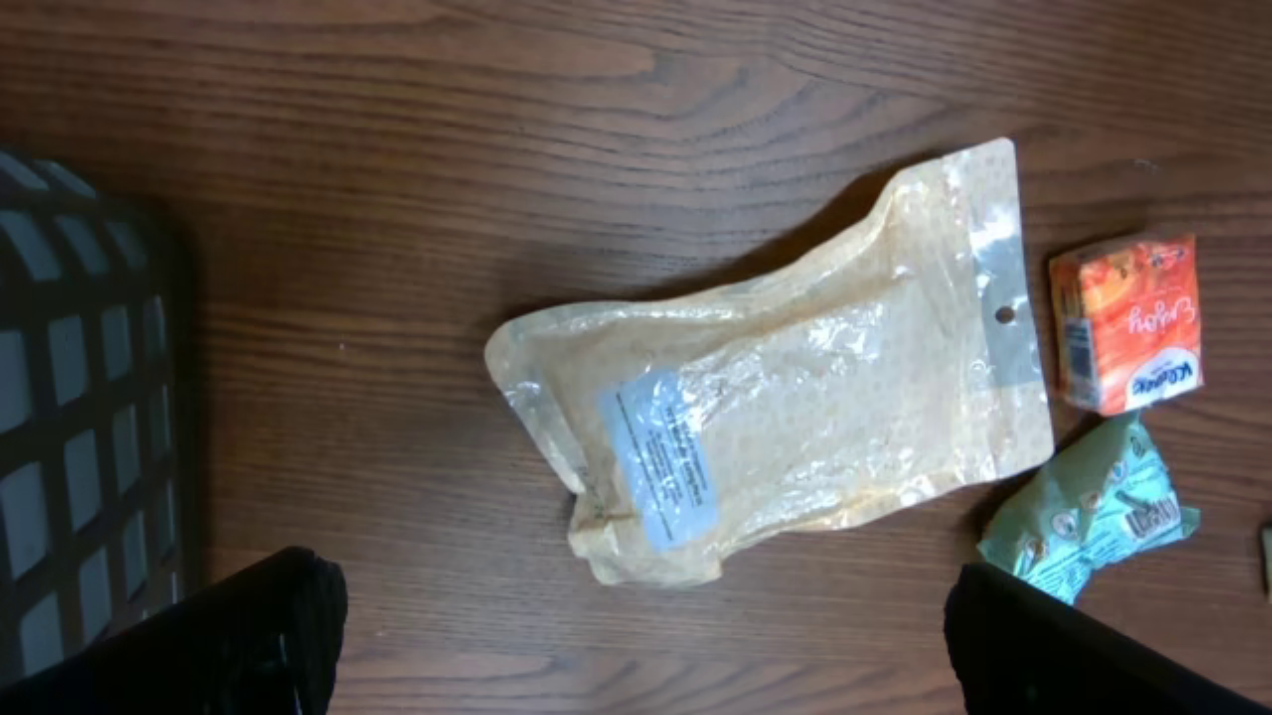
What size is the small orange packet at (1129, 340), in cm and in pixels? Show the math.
Physical size ~ 7.7 cm
Opposite edges: (1121, 238), (1135, 408)
Apparent size = sqrt((1135 - 1121)**2 + (408 - 238)**2) = 171 px
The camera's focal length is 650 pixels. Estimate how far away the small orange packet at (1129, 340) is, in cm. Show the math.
Depth = focal length * physical size / apparent size = 650 * 7.7 / 171 = 29.3 cm
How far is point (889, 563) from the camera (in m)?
0.330
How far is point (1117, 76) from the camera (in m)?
0.286
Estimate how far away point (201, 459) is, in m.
0.276
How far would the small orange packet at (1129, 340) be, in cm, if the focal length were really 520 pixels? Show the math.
Depth = focal length * physical size / apparent size = 520 * 7.7 / 171 = 23.4 cm
